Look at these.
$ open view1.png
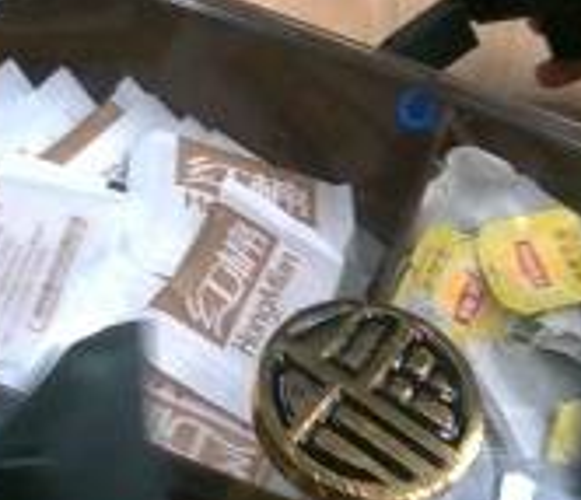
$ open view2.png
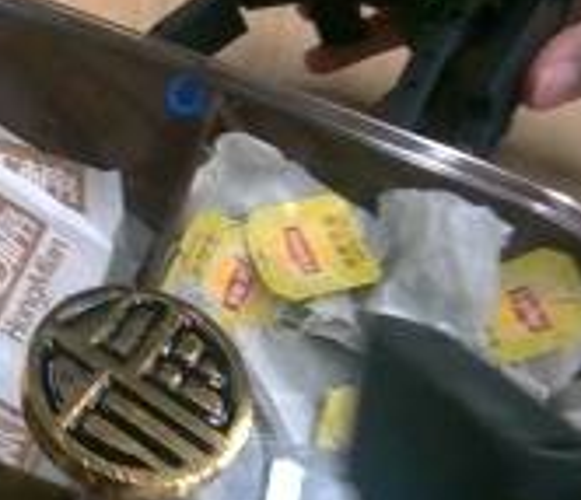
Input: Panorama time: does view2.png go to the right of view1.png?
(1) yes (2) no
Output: (1) yes
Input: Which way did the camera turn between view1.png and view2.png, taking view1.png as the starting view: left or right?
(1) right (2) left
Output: (1) right
